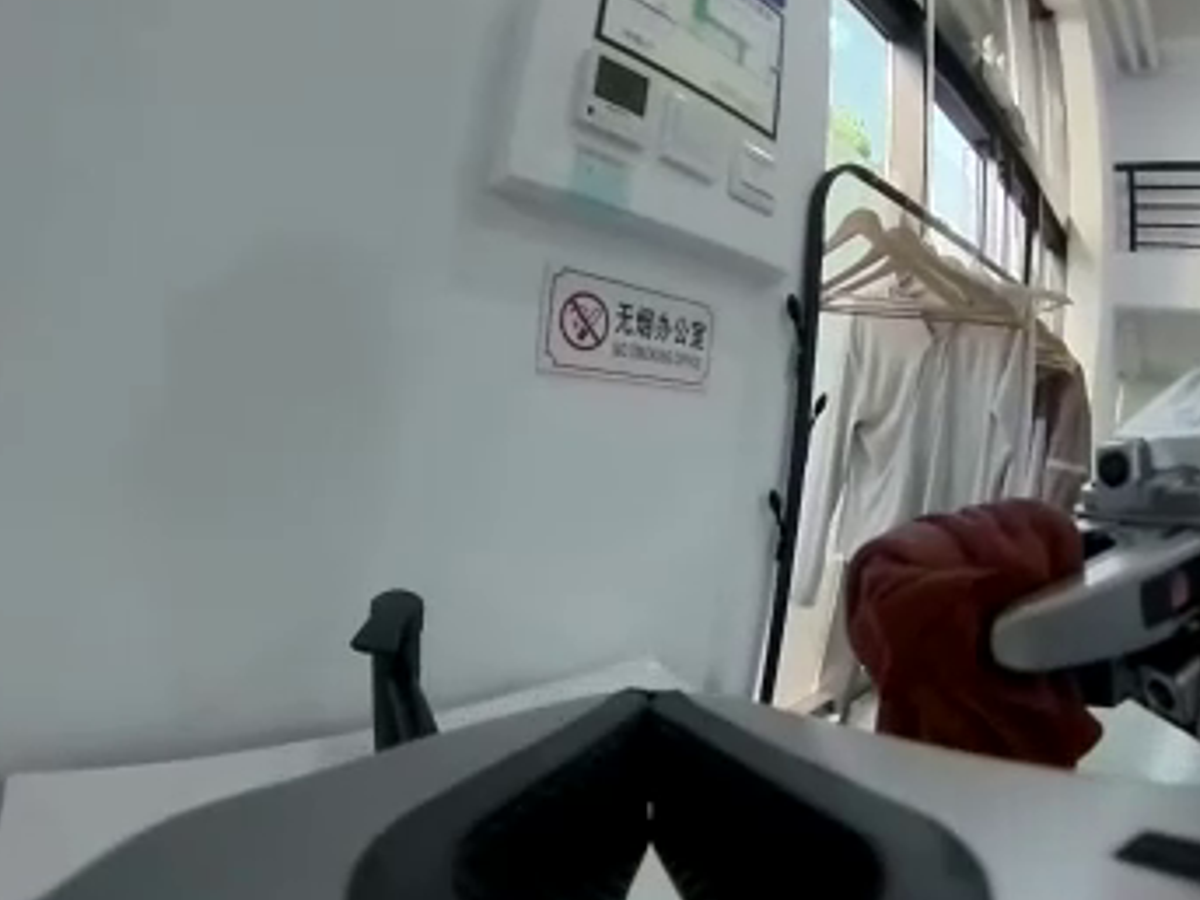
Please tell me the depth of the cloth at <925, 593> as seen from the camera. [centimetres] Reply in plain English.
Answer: From where the picture was taken, the cloth at <925, 593> is about 17.1 centimetres away.
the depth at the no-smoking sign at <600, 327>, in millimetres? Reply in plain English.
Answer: The no-smoking sign at <600, 327> has a depth from the camera of 583 millimetres.
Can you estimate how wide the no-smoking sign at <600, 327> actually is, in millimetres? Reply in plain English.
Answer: To fit around the no-smoking sign at <600, 327>, the fingers should spread 115 millimetres.
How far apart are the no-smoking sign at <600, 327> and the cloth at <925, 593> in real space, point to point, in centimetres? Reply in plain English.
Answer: The distance from the no-smoking sign at <600, 327> to the cloth at <925, 593> is 47.2 centimetres.
